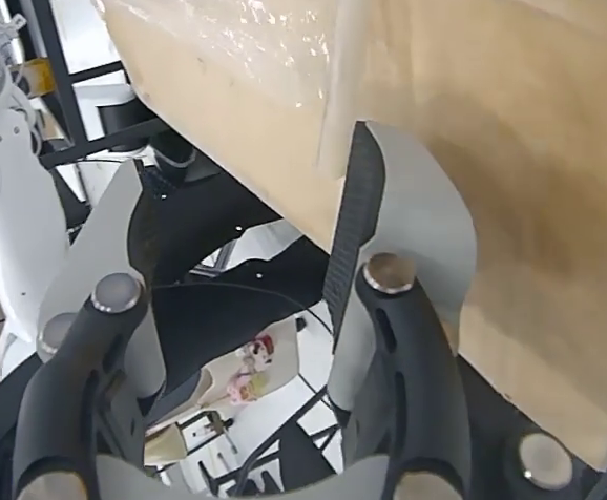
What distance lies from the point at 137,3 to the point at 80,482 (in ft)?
0.83

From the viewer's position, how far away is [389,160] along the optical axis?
0.318ft

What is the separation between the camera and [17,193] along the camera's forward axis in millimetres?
460

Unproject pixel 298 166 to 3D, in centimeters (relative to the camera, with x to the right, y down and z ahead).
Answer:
(-0.2, -2.9, 18.7)

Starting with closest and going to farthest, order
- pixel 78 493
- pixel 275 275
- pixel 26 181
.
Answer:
pixel 78 493
pixel 26 181
pixel 275 275

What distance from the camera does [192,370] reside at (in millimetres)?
939

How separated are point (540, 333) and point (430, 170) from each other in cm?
4.9

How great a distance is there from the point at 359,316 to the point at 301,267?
39.56 inches

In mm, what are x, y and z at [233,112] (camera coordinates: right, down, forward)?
(-30, -57, 214)

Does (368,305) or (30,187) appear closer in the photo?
(368,305)

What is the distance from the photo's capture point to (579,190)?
9.2cm

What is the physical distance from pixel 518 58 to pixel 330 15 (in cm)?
6.2

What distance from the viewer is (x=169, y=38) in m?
0.24

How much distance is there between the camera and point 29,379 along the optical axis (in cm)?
7.9

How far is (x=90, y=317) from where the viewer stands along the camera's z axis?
81 mm

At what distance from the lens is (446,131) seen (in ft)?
0.37

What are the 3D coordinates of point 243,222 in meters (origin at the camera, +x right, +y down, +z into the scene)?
(-0.119, -0.049, 1.019)

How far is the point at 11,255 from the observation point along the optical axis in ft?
1.58

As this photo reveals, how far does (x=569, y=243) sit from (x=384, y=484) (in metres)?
0.06

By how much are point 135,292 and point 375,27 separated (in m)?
0.08

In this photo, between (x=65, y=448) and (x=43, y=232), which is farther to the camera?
(x=43, y=232)

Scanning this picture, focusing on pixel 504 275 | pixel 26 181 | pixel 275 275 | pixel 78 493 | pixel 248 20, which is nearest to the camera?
pixel 78 493

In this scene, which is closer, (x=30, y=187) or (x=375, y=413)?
(x=375, y=413)
